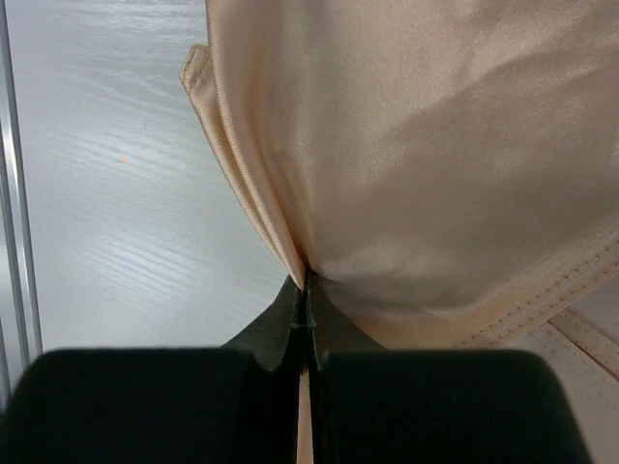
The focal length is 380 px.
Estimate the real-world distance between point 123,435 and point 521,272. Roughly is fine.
About 0.11 meters, straight-line.
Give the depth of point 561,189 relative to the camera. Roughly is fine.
The depth is 0.10 meters.
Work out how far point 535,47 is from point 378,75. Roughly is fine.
Just about 0.04 meters.
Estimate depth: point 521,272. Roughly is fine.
Estimated at 0.11 meters.
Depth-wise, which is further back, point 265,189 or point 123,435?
Point 265,189 is further.
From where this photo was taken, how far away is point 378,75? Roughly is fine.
I'd say 0.12 meters.
